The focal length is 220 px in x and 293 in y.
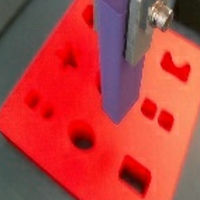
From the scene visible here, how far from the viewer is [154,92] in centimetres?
30.4

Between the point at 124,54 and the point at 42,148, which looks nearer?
the point at 124,54

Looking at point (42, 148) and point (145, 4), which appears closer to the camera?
point (145, 4)

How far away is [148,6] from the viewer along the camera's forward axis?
11.0 centimetres

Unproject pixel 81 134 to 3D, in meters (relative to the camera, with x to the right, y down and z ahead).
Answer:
(-0.026, 0.036, 0.315)

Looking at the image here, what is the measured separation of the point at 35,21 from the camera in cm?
41.1

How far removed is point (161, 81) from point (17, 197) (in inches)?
9.09

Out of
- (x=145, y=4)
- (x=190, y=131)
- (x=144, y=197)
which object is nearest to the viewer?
(x=145, y=4)

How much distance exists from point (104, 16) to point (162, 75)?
201mm

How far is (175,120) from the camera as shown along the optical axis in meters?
0.290

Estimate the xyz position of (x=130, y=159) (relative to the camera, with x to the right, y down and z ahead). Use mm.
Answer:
(38, 56, 279)

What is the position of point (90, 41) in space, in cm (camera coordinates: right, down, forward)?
(-1.4, -6.7, 33.3)

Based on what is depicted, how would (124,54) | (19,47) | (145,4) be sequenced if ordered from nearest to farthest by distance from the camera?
(145,4), (124,54), (19,47)

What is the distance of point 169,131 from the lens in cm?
28.5

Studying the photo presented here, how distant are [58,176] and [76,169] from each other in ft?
0.073

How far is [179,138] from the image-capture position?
0.281 m

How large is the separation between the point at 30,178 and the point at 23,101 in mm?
81

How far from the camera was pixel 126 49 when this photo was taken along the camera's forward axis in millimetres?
139

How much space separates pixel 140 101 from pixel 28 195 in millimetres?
178

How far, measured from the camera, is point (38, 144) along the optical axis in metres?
0.280

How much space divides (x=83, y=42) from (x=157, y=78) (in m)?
0.116

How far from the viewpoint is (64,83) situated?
309 mm
